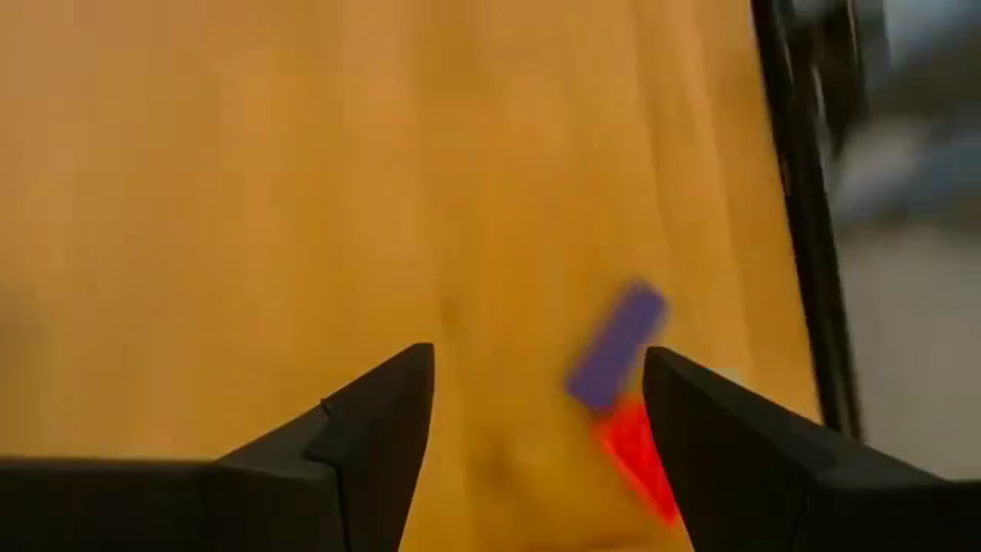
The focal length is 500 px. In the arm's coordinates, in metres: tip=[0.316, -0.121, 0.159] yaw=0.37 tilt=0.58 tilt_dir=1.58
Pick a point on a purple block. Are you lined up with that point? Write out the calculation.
Purple block: pixel (598, 381)
Where the gripper would land: (447, 371)
Gap right in the image ≈ 0.088 m
Gap up in the image ≈ -0.005 m
Image right, in the arm's axes = (cos(yaw), sin(yaw)) = (cos(0.37), sin(0.37)) = (0.932, 0.362)
Image up, in the arm's axes = (-sin(yaw), cos(yaw)) = (-0.362, 0.932)
Move = gap right × image right + gap up × image up = 0.088 × (0.932, 0.362) + (-0.005) × (-0.362, 0.932) = (0.084, 0.027) m
Target = tip + move = (0.316, -0.121) + (0.084, 0.027) = (0.400, -0.094) m
Length of the move = √(0.084² + 0.027²) = 0.088 m
Lined up (within 0.02 m)? 0.088 ≥ 0.02, so no
